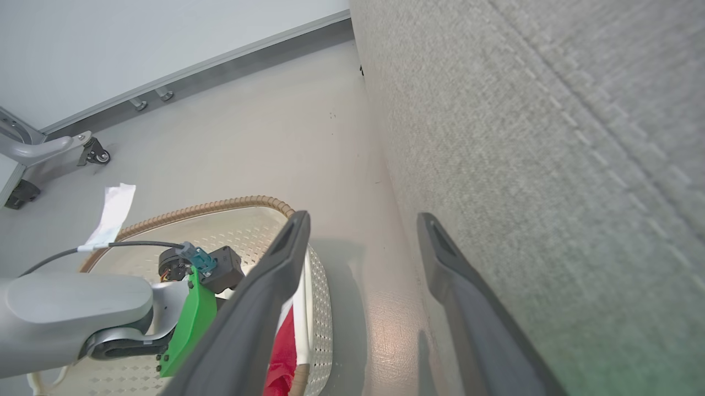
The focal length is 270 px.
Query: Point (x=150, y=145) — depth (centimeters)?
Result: 66.9 cm, roughly.
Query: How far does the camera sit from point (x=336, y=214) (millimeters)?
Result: 441 mm or so.
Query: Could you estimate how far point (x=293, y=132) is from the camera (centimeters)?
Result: 55.7 cm from the camera.
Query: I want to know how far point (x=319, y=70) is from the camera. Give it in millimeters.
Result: Maybe 631 mm.
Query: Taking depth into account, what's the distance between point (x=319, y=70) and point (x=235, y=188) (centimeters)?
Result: About 34.0 cm apart.
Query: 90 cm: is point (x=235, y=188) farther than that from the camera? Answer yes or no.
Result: No.
